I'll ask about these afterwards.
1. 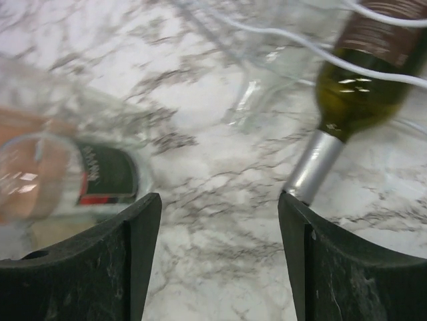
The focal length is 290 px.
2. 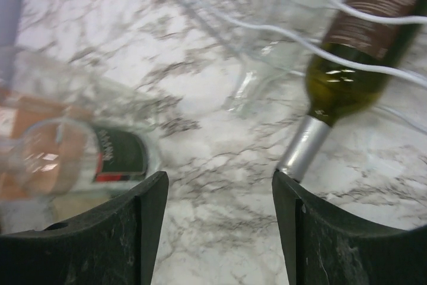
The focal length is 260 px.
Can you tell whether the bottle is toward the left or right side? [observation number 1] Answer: left
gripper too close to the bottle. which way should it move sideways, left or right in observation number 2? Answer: right
